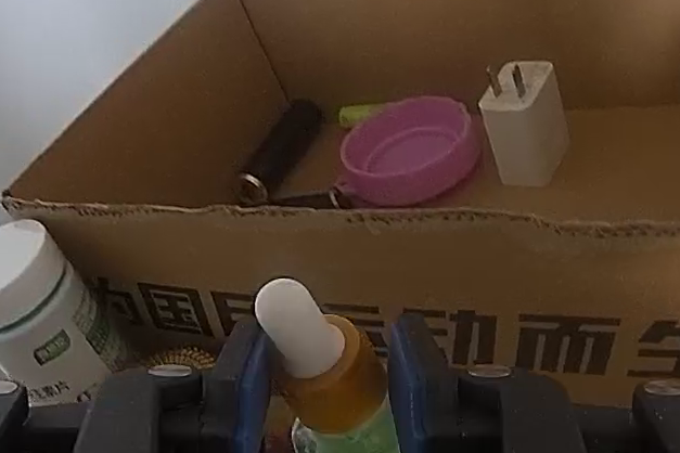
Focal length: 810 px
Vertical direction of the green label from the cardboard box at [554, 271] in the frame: down
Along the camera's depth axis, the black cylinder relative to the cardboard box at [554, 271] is farther.
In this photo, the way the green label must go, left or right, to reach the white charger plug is right.
